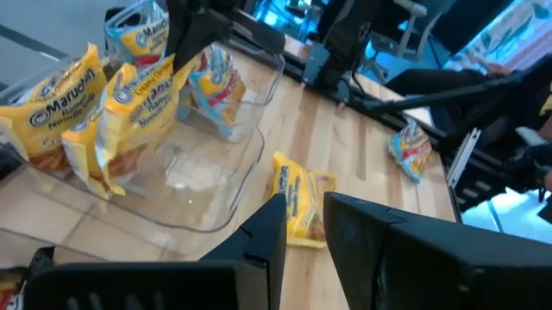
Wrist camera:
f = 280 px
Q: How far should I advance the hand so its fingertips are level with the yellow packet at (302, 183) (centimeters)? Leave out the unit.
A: 31.3
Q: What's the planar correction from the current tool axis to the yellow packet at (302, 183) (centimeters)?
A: 2.7 right; 13.7 down
